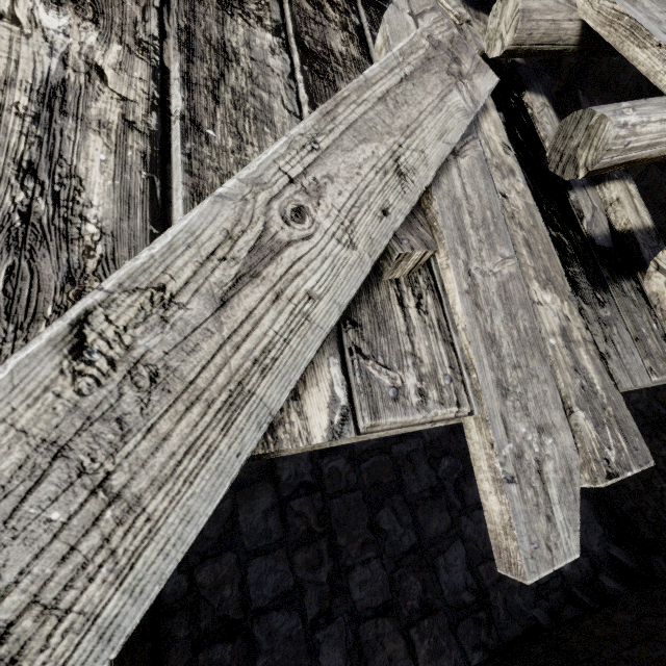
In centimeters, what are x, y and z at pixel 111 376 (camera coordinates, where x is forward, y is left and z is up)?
(79, 52, -10)

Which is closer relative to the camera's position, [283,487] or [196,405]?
[196,405]

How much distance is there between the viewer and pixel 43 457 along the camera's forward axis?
70cm

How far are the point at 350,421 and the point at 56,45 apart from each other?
1668mm

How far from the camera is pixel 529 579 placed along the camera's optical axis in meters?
1.28

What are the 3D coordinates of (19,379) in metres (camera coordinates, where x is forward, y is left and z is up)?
(0.72, 0.67, -0.10)

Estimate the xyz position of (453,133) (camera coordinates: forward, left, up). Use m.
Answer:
(1.75, -0.63, 1.05)

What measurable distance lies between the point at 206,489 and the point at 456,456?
7.71m

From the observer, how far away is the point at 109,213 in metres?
1.04

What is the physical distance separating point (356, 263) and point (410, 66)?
4.33ft

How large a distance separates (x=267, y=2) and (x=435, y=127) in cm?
117

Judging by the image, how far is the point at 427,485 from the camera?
23.1 ft

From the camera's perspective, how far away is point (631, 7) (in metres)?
2.07

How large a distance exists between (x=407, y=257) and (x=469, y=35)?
9.45 ft

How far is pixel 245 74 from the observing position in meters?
1.54

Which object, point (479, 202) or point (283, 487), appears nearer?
point (479, 202)

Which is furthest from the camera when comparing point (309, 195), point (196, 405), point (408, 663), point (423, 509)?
point (423, 509)

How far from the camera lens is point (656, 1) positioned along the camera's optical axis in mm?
2154

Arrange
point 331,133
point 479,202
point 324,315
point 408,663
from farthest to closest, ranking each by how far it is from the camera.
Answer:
1. point 408,663
2. point 479,202
3. point 331,133
4. point 324,315

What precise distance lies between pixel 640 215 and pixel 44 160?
4307mm

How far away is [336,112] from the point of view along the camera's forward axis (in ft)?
4.63

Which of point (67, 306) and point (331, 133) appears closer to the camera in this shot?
point (67, 306)

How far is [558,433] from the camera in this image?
1600 millimetres
